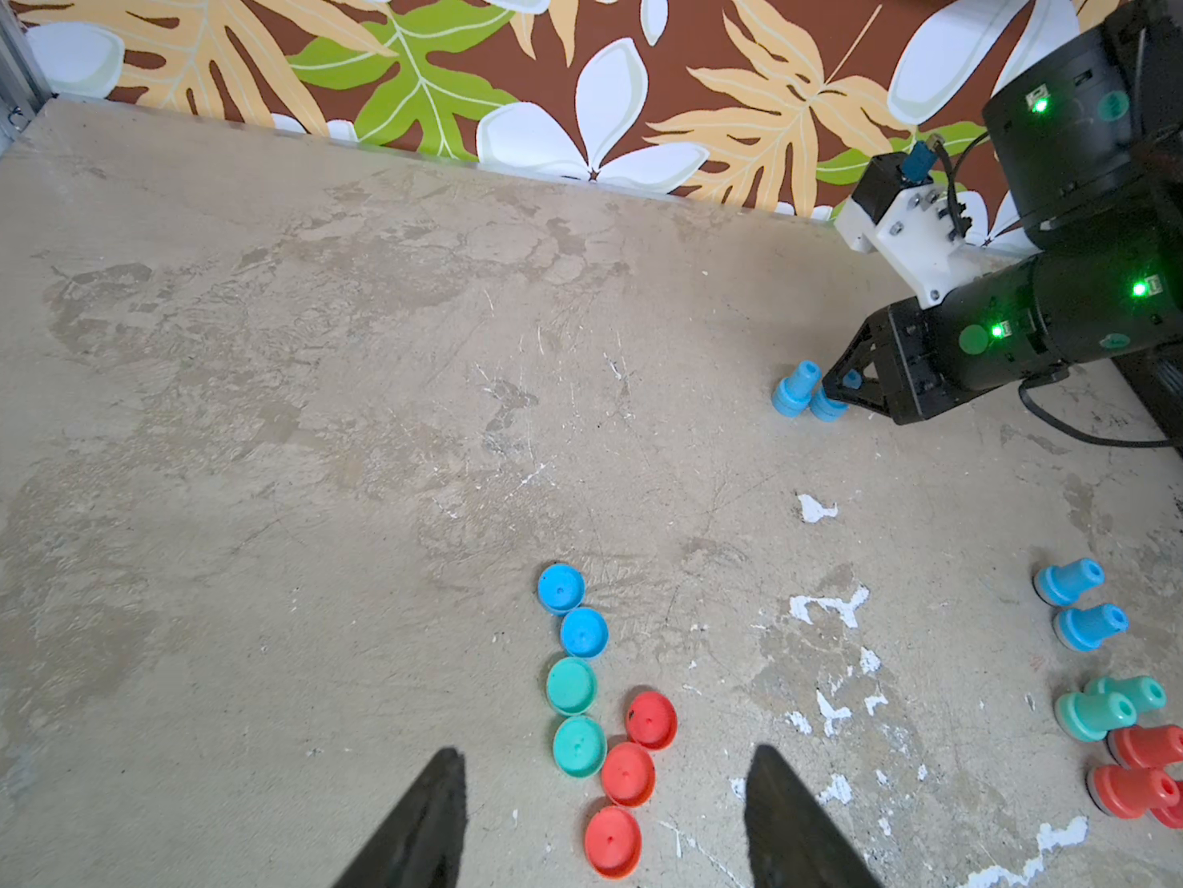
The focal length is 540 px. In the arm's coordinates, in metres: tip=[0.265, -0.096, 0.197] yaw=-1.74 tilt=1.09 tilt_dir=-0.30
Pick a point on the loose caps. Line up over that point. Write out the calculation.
Loose caps: at (572, 683)
Where the gripper would land: (516, 835)
Gap right in the picture ≈ 0.022 m
Gap up in the picture ≈ 0.063 m
Picture right, in the arm's axes = (cos(yaw), sin(yaw)) = (cos(-1.74), sin(-1.74)) = (-0.168, -0.986)
Picture up, in the arm's axes = (-sin(yaw), cos(yaw)) = (0.986, -0.168)
Move = gap right × picture right + gap up × picture up = 0.022 × (-0.168, -0.986) + 0.063 × (0.986, -0.168) = (0.058, -0.032) m
Target = tip + move = (0.265, -0.096) + (0.058, -0.032) = (0.323, -0.128) m
Length of the move = √(0.058² + (-0.032)²) = 0.066 m
Lined up already (within 0.02 m)? 0.066 ≥ 0.02, so no
